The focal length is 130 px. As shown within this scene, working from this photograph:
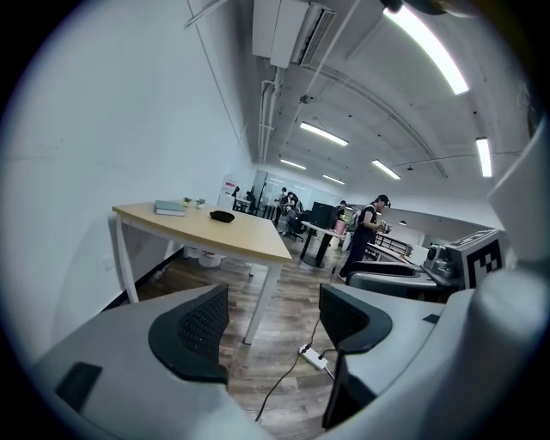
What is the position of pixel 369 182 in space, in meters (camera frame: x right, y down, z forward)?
(4.041, -1.584, 4.746)

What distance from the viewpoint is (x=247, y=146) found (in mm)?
4023

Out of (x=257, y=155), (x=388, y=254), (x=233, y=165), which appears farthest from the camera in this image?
(x=257, y=155)

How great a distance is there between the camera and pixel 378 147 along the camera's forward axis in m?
3.224

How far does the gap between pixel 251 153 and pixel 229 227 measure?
4846mm

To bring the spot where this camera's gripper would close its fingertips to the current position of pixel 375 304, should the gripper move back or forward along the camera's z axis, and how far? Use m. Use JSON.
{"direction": "back", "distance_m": 0.062}

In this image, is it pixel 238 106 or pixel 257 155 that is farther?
pixel 257 155

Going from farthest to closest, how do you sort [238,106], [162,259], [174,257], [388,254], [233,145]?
[233,145] > [238,106] > [388,254] > [174,257] > [162,259]

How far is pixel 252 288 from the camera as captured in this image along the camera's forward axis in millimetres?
1403

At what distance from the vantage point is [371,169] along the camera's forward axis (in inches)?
179.03

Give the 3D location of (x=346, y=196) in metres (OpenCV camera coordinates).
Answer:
(3.094, -1.009, 5.194)

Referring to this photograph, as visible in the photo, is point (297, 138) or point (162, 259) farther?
point (297, 138)

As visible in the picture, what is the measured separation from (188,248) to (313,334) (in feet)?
5.689

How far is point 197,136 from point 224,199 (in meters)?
1.688

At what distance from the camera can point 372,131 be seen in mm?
2755

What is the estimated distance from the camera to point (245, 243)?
61.9cm

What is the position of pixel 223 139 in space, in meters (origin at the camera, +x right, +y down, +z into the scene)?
(-0.899, -1.394, 1.969)

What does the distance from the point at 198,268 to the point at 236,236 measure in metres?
1.161

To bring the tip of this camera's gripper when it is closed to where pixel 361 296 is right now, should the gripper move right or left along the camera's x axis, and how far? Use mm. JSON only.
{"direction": "right", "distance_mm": 41}

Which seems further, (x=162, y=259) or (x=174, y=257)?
(x=174, y=257)

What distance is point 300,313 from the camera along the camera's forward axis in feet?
3.869

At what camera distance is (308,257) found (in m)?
2.917

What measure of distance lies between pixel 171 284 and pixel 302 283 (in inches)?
65.33

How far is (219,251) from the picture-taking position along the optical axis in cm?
54.7

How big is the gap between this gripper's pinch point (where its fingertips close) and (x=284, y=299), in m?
1.517

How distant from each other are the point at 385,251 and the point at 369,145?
11.788 feet

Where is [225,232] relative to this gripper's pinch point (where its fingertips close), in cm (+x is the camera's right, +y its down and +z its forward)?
(-28.2, 1.8, 57.4)
